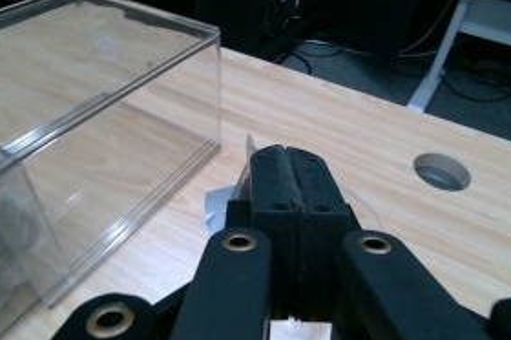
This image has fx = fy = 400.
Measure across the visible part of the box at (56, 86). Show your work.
Physical size ≈ 18.7 cm
Edge pixels: (4, 10), (146, 216)
Apparent size = √((146 - 4)² + (216 - 10)²) = 250 px
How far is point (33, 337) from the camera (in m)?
0.230
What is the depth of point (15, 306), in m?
0.227
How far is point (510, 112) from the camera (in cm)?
163.2
